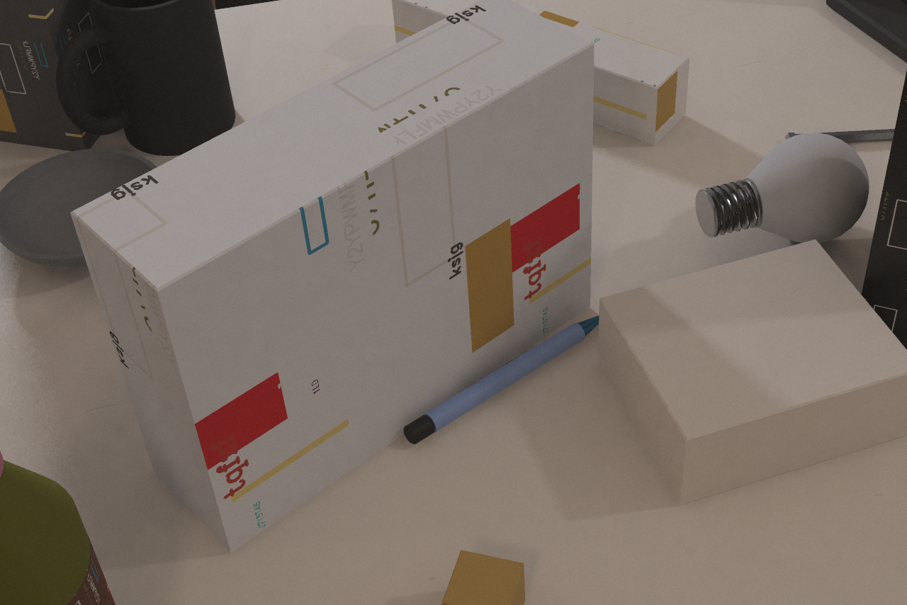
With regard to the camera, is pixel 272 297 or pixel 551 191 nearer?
pixel 272 297

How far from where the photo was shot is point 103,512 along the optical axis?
2.006 feet

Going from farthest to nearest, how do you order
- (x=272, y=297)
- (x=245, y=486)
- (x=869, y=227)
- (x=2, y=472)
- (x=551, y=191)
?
(x=869, y=227) > (x=551, y=191) > (x=245, y=486) > (x=272, y=297) > (x=2, y=472)

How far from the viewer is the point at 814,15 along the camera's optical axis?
2.863 feet

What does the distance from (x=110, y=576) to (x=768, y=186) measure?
365 mm

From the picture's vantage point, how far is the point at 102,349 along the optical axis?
2.255 ft

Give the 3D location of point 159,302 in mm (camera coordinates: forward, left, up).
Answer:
(489, 105, 0)

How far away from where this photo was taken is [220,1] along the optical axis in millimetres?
2697

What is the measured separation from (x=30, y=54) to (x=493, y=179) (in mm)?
326

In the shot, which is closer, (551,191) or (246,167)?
(246,167)

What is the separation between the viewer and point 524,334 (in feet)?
2.167

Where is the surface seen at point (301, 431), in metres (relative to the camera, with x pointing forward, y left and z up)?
(0.580, 0.065, -0.055)

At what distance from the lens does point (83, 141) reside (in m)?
0.803

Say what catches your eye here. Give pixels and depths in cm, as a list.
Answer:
- bulb (792, 193): 67.9 cm
- pen (498, 380): 64.4 cm

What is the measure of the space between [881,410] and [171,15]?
16.65 inches

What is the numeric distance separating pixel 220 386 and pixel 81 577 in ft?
0.317

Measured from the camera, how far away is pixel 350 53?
871mm

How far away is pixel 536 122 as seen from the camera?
22.95 inches
